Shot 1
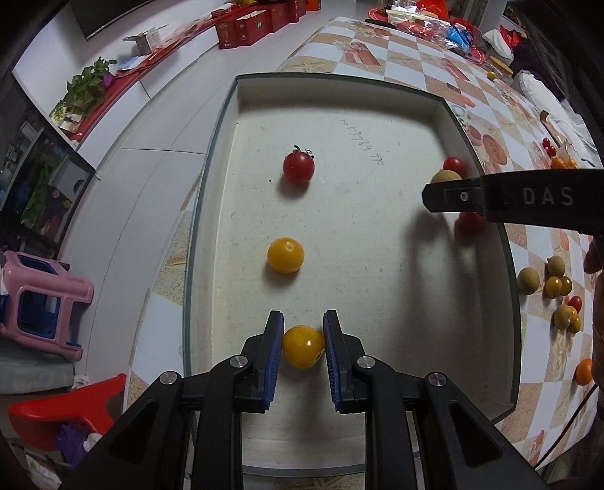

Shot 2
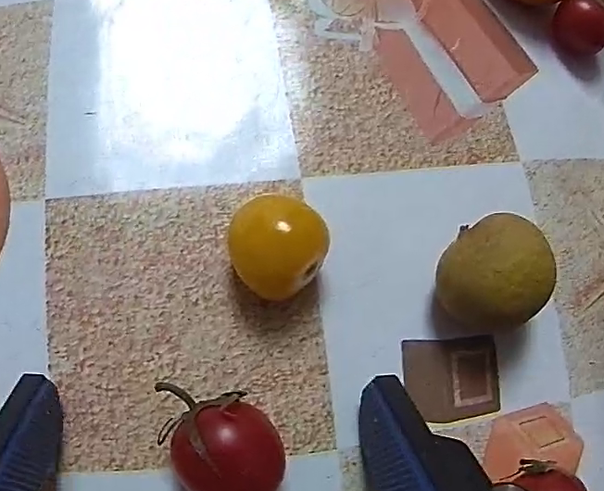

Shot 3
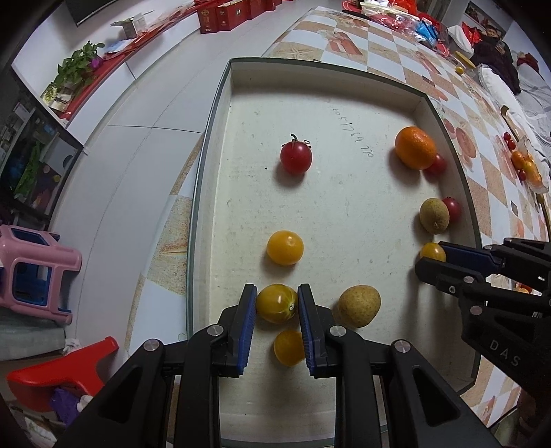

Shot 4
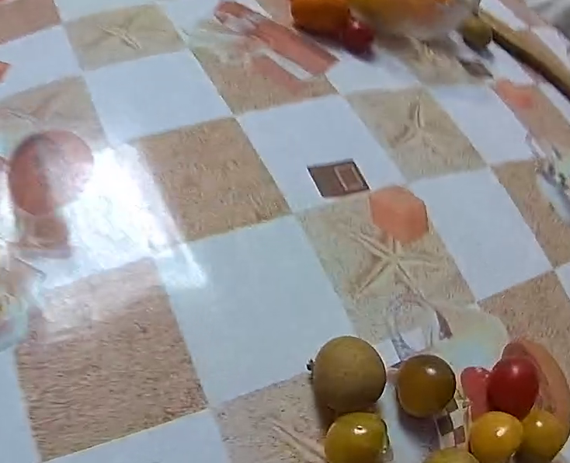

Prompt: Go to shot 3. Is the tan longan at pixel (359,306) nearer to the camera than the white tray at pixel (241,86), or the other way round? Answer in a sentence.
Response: Comparing the white tray at pixel (241,86) and the tan longan at pixel (359,306), the smaller distance from the camera belongs to the tan longan.

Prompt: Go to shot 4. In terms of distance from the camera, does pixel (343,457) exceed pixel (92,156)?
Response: no

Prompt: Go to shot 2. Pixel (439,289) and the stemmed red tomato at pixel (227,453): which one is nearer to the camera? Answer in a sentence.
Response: Looking at pixel (439,289) and the stemmed red tomato at pixel (227,453), what sits nearer the lens is the stemmed red tomato at pixel (227,453).

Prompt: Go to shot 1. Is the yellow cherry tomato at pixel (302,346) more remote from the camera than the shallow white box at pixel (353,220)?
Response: no

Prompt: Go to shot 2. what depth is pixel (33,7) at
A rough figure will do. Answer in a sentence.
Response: The depth at pixel (33,7) is 0.15 meters.

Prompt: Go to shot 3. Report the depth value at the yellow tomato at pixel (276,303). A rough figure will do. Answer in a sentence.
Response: The distance from the camera to the yellow tomato at pixel (276,303) is 0.11 meters.

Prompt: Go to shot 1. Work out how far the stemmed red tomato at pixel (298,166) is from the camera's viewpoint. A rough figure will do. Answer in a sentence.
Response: Relative to the camera, the stemmed red tomato at pixel (298,166) sits at a depth of 0.14 meters.

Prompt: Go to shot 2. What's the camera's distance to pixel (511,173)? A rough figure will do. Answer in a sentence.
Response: The distance from the camera to pixel (511,173) comes out to 0.15 meters.

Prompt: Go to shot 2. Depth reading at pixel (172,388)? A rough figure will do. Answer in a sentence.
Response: Pixel (172,388) sits 0.12 meters from the camera.

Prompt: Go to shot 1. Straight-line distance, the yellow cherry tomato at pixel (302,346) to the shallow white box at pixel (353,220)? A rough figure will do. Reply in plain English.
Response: Straight-line distance, the yellow cherry tomato at pixel (302,346) to the shallow white box at pixel (353,220): 0.09 meters.

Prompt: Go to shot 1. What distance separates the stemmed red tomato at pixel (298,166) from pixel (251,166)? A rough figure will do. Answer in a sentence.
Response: The straight-line distance between the stemmed red tomato at pixel (298,166) and pixel (251,166) is 0.04 meters.

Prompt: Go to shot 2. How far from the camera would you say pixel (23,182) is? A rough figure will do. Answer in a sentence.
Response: The range from the camera to pixel (23,182) is 0.13 meters.

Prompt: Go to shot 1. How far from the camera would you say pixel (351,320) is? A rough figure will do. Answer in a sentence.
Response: Seen from the camera, pixel (351,320) lies at a depth of 0.14 meters.

